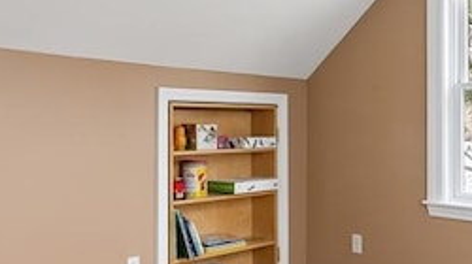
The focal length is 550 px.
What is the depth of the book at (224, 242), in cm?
331.6
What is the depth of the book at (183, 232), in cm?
310.7
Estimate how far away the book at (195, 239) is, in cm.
312.5
